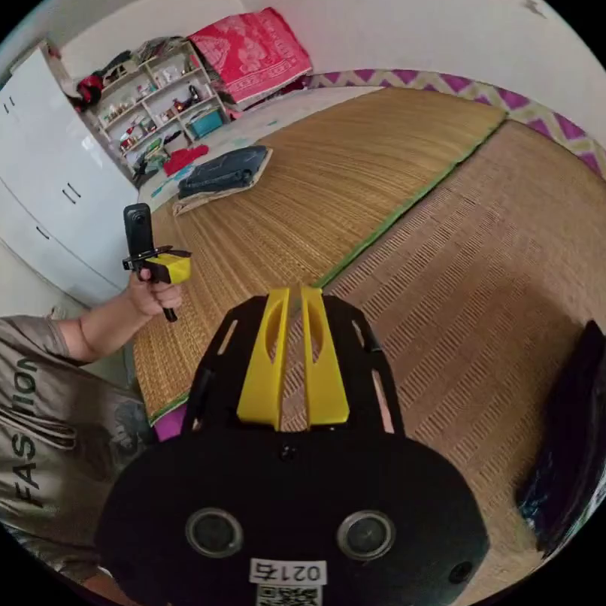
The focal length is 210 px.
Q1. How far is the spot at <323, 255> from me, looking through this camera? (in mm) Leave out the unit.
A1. 471

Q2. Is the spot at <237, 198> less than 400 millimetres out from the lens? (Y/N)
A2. N

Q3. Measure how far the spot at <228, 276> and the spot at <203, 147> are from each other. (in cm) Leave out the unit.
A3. 149.2

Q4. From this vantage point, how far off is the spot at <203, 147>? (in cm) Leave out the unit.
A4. 129.8

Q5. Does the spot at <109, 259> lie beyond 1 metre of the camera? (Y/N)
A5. Y

